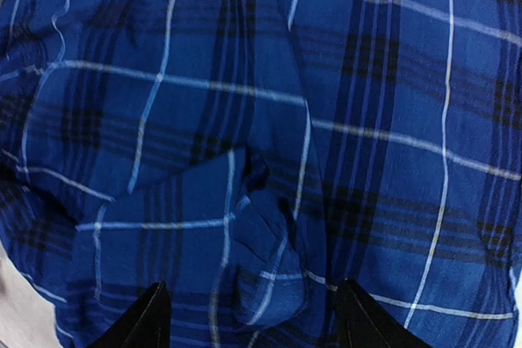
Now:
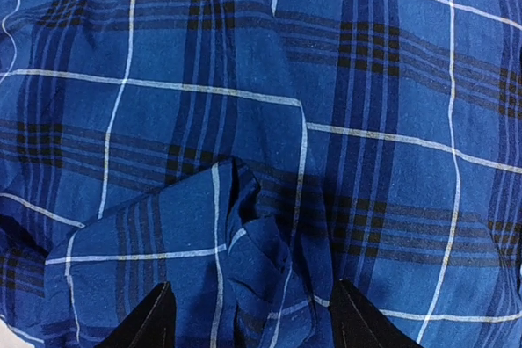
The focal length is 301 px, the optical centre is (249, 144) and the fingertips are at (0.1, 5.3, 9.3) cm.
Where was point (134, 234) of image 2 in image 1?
[158, 206]
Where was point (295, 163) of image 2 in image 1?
[299, 153]
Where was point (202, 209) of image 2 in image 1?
[218, 188]
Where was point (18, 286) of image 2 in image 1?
[48, 249]
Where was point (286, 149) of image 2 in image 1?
[292, 141]
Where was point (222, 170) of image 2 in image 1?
[237, 156]
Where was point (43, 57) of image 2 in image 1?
[90, 52]
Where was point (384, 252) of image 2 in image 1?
[375, 239]
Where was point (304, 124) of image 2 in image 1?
[308, 120]
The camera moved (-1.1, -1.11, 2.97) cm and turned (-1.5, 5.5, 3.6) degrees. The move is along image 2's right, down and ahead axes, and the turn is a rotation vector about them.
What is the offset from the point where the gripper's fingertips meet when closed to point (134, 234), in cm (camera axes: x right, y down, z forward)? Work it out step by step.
In image 1: (158, 206)
Lens distortion: too large to triangulate
Depth by eye ≈ 16.5 cm
Right of the camera ≈ -6.9 cm
Down from the camera ≈ 5.4 cm
Offset = (right, down, depth) - fingertips = (-6.9, 5.4, 16.5) - (0.1, 5.3, 9.3) = (-7.0, 0.1, 7.2) cm
Would closing now pinch that exact spot? no
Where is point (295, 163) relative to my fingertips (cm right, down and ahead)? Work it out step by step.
In image 1: (299, 153)
Lens distortion: small
Without the rotation = (299, 153) rotated by (1.5, -5.5, -3.6) degrees = (270, 143)
Parallax in x = 270 - 295 = -25 px
Pixels from centre = 270 - 249 = 21 px
Depth = (focal length · move right - pixels from centre · move ahead) / parallax = (301 · (-1.1) - 21 · 2.97) / (-25) = (-331.1 - 62.37) / (-25) = -393.47 / (-25) = 15.7 cm
Right of the camera = (x - centre x) · depth / focal length = (295 - 249) · 15.7 / 301 = 2.4 cm
Down from the camera = (y - centre y) · depth / focal length = (163 - 144) · 15.7 / 301 = 1.0 cm
Offset = (right, down, depth) - fingertips = (2.4, 1.0, 15.7) - (0.1, 5.3, 9.3) = (2.3, -4.3, 6.4) cm
Would closing now pinch that exact spot? no
